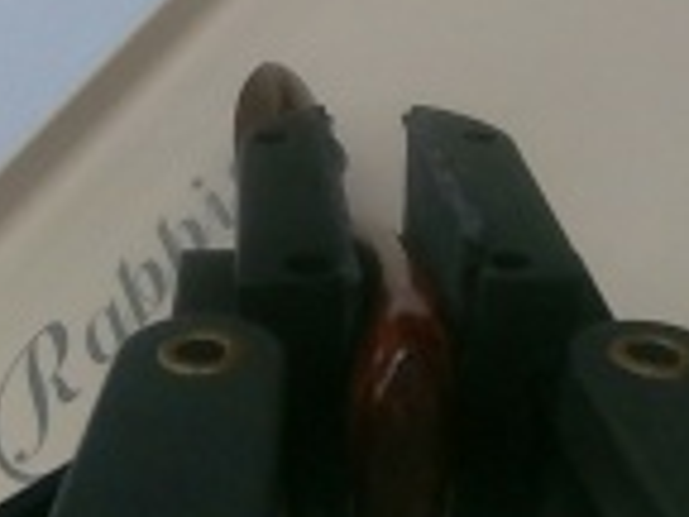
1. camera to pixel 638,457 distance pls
68 mm
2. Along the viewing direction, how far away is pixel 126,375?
75 mm
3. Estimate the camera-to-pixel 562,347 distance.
87 mm
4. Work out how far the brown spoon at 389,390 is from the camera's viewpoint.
88 mm
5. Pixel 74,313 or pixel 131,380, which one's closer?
Pixel 131,380
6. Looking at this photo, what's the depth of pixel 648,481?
67 mm
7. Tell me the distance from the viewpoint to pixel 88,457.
66 mm
